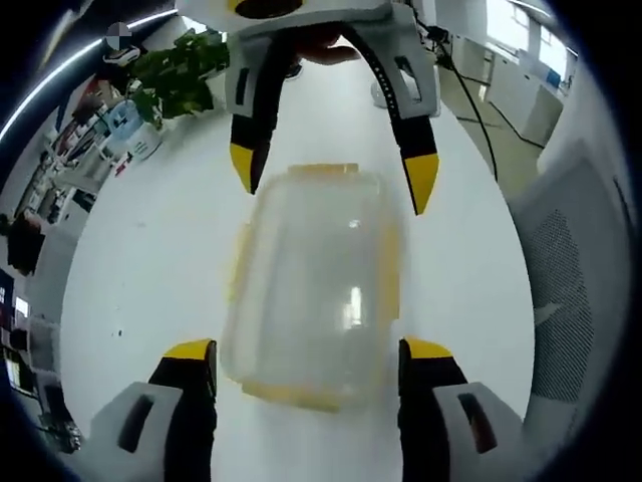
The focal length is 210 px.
### Depth to the white table seen at column 150, row 261, please. Measure in centimetres.
26.4 centimeters

### Tell me how far into the scene the spot at column 332, row 334 sits, measured from the camera. Measure in centimetres.
18.0 centimeters

### Answer this for the image: the spot at column 157, row 217 closer to the camera than the spot at column 490, row 234? Return a boolean.
false

### How long would a straight line from the spot at column 319, row 189 to the white table seen at column 150, row 261 be in centimetres?
28.6 centimeters

